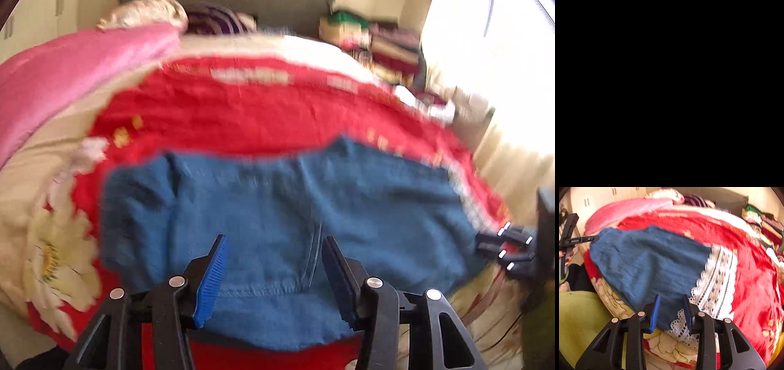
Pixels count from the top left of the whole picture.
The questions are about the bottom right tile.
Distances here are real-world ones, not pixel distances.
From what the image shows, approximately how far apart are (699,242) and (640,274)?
160 mm

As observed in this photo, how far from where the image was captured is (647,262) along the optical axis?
181 millimetres

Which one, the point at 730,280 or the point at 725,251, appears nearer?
the point at 730,280

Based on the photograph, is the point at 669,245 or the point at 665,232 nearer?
the point at 669,245

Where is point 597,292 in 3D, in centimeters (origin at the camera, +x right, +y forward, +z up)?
(-19.8, 17.6, -3.9)

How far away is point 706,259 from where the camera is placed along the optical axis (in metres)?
0.17

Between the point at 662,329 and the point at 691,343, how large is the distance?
0.162ft

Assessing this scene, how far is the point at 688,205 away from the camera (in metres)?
1.06

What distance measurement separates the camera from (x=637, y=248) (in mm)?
213

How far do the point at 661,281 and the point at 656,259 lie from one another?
5.7cm

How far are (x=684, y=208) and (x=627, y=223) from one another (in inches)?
32.38

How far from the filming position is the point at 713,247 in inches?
7.47

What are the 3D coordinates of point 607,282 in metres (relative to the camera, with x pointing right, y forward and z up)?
(-0.152, 0.171, -0.010)

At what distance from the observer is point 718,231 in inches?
12.48

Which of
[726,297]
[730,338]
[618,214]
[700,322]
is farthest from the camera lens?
[618,214]

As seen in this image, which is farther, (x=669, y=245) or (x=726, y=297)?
(x=669, y=245)

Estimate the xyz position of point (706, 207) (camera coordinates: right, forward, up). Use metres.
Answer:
(0.615, 1.084, 1.232)

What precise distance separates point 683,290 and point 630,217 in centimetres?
58.1

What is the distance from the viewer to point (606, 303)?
15.7 cm

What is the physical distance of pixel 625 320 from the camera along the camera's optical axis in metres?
0.07

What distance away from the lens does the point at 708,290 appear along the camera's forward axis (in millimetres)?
134

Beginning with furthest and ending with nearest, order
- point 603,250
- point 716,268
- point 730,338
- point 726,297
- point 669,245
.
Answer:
point 603,250 > point 669,245 > point 716,268 > point 726,297 > point 730,338

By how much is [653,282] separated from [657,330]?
82 mm
